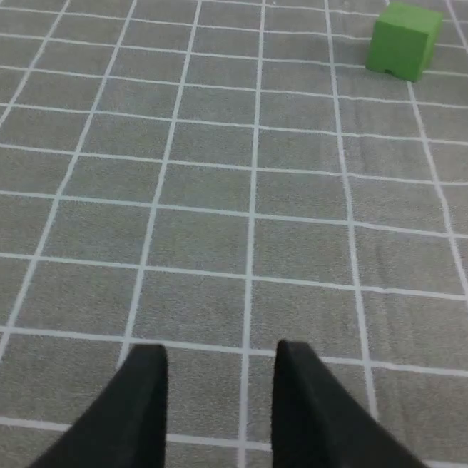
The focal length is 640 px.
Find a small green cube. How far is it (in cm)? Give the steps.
Pixel: (407, 26)
Edge pixels: (394, 74), (412, 6)
Size in pixels = sqrt((412 - 394)^2 + (74 - 6)^2) = 70 px
Physical size: about 4.5 cm
Depth = focal length * physical size / size in pixels = 640 * 4.5 / 70 = 41.1 cm
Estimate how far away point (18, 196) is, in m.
0.323
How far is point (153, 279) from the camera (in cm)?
28.6
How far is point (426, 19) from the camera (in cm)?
41.2
